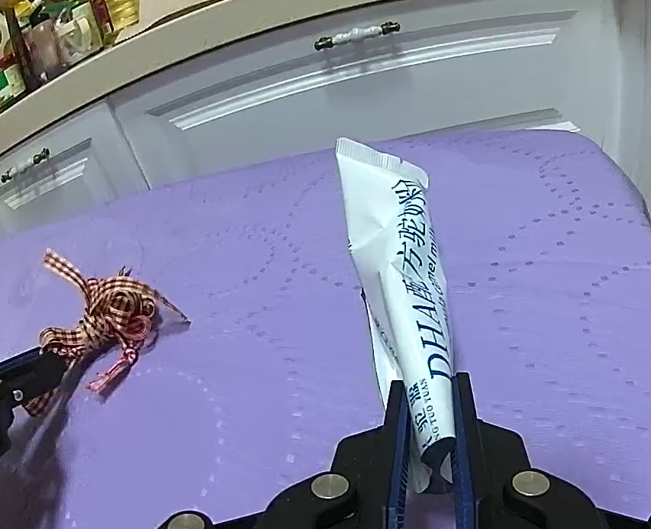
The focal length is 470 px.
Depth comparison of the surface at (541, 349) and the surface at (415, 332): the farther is the surface at (541, 349).
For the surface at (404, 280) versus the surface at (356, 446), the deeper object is the surface at (404, 280).
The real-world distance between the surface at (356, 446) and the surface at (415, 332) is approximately 3.9 cm.
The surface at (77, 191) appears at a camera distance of 73.4 cm.
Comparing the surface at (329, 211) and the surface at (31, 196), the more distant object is the surface at (31, 196).
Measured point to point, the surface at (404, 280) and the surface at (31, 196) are 83.9 cm apart.
